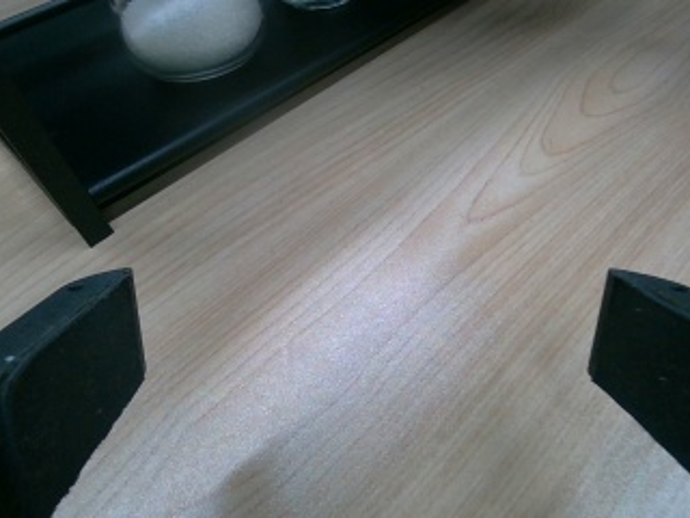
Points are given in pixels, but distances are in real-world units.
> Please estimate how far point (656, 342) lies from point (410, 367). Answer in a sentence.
The estimated distance from point (410, 367) to point (656, 342) is 6.1 centimetres.
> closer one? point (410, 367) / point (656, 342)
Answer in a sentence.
Of the two, point (410, 367) and point (656, 342), the one nearest the camera is point (656, 342).
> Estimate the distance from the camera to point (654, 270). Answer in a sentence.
The distance from the camera to point (654, 270) is 14.0 centimetres.
